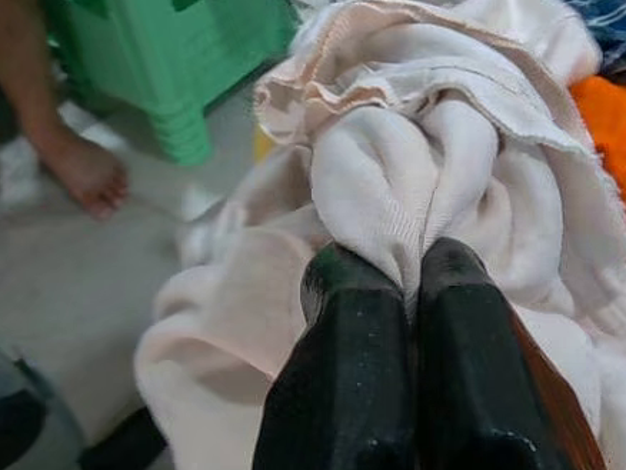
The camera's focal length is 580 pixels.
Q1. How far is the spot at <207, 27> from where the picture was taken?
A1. 916 millimeters, roughly.

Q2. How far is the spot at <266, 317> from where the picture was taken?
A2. 120 millimeters, roughly.

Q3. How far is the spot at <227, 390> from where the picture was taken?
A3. 134 millimeters, roughly.

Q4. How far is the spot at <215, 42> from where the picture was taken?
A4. 944 millimeters, roughly.

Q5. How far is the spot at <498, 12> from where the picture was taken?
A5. 244 millimeters, roughly.

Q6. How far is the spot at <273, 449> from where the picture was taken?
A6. 61 millimeters, roughly.

